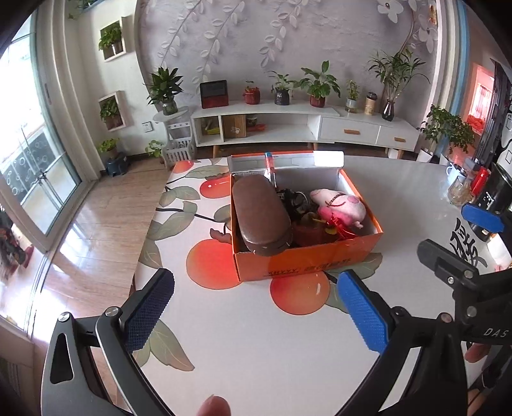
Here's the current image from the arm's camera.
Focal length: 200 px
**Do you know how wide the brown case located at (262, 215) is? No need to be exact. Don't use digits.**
Six centimetres

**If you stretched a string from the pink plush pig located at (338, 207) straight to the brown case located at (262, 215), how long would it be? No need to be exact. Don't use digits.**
Thirteen centimetres

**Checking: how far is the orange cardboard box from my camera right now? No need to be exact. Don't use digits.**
Thirty-six centimetres

